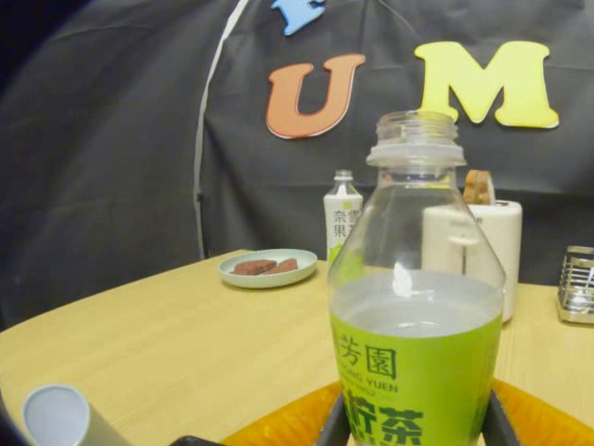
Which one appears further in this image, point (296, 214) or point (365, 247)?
point (296, 214)

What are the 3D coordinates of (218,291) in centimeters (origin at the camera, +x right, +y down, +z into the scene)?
(-14.7, 12.9, 52.7)

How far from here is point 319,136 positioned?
80.9 centimetres

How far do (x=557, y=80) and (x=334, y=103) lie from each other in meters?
0.555

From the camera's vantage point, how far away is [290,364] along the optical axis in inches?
10.74

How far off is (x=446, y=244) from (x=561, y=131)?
0.612 meters

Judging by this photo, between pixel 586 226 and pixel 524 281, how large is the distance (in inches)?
7.50

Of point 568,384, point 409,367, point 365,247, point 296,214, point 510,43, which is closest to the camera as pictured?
point 409,367

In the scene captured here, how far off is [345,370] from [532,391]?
0.665 ft

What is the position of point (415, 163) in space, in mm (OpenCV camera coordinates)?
(38, -24, 97)

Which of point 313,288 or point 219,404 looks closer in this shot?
point 219,404

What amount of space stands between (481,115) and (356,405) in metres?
0.669

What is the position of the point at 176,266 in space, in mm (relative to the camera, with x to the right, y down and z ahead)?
(-477, 162, 1104)

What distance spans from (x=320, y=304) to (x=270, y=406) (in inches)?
9.42

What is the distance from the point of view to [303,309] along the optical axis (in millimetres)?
421

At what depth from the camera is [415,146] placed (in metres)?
0.096

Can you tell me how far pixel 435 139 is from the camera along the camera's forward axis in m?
0.095

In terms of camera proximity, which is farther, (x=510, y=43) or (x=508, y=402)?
(x=510, y=43)

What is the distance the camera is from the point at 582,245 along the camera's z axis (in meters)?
0.404

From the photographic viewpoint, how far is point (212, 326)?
379 millimetres

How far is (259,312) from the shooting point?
1.371ft

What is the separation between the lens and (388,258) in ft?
0.299

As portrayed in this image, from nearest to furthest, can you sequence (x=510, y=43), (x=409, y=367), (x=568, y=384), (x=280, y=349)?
(x=409, y=367), (x=568, y=384), (x=280, y=349), (x=510, y=43)
